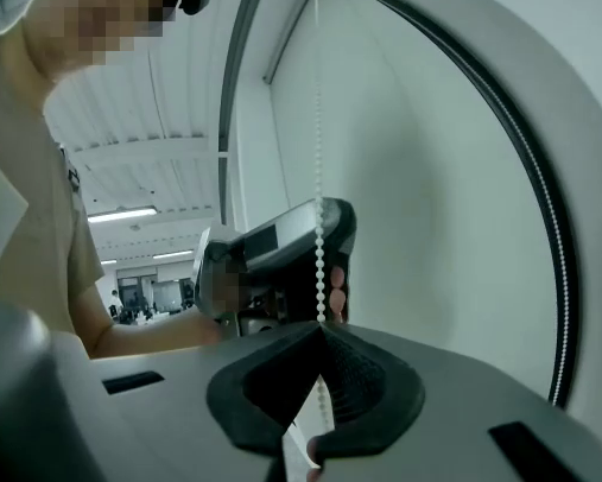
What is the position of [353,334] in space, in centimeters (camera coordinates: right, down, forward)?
(2.7, 5.1, 8.8)

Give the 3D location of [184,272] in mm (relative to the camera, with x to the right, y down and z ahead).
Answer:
(-3956, 1077, 5609)

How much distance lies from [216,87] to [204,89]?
0.890 feet

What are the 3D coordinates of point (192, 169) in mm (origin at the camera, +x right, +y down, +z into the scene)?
(-1483, -952, 2177)

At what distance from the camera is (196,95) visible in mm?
1203

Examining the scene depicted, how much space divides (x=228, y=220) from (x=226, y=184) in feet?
3.825

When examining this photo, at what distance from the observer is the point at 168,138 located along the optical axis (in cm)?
156.1

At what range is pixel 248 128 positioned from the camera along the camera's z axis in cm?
83.9

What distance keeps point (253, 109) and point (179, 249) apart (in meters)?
5.394

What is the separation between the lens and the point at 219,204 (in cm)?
305.4

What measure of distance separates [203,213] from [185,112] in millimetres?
2285

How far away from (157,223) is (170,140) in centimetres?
209.8

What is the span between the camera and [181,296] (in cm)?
555.9

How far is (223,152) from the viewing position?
1.796m

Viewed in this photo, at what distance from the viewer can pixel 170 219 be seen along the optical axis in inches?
121.97

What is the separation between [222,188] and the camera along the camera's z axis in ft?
8.437

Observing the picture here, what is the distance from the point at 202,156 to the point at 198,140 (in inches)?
6.93

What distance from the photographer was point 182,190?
258.8cm

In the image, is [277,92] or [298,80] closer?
[298,80]

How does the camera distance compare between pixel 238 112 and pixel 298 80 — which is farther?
pixel 238 112
